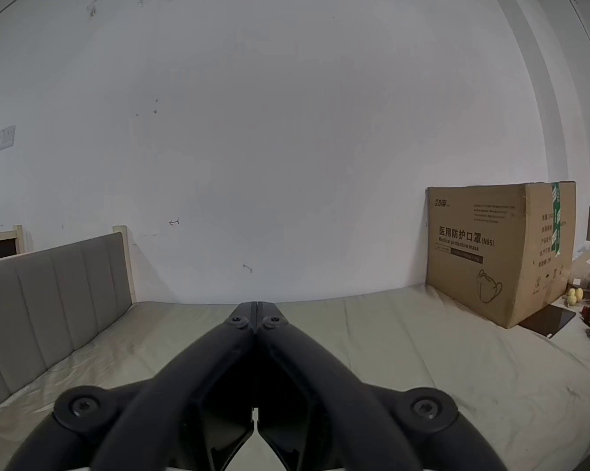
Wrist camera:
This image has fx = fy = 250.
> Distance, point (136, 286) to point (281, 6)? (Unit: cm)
Roughly 163.7 centimeters
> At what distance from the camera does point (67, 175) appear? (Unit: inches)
Roughly 35.7 inches
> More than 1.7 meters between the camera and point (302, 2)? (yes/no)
No
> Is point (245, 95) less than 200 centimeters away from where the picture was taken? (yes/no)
Yes
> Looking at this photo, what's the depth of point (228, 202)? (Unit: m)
Roughly 1.048 meters
